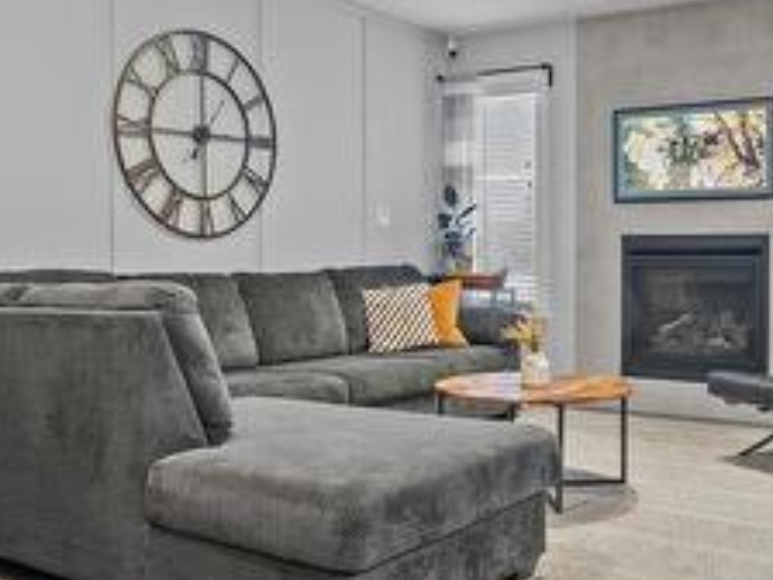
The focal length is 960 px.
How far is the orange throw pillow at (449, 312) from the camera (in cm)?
561.3
